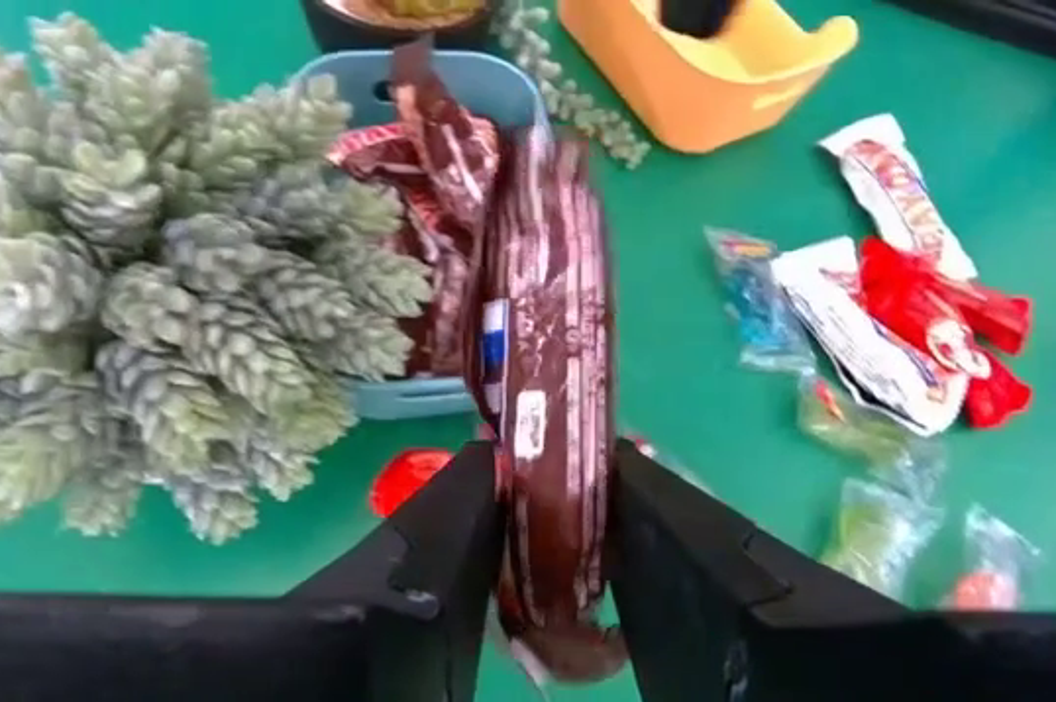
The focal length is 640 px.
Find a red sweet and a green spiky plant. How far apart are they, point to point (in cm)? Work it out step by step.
Red sweet: at (413, 467), depth ~ 23.0 cm
Green spiky plant: at (124, 287), depth ~ 13.9 cm
Offset in the image plane ~ 7.8 cm
Depth offset = 23.0 - 13.9 = 9.1 cm
Straight-line distance = sqrt(offset in the image plane**2 + depth offset**2) = sqrt(7.8**2 + 9.1**2) = 12.0 cm
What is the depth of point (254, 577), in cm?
23.1
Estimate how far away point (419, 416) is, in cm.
26.4
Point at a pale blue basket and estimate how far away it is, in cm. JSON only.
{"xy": [491, 87], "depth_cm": 28.2}
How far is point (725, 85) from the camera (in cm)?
29.1
